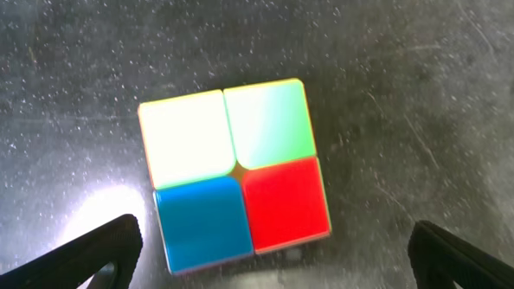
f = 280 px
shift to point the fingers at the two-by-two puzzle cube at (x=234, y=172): 13 mm left and 23 mm up
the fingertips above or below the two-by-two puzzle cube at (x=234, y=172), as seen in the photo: below
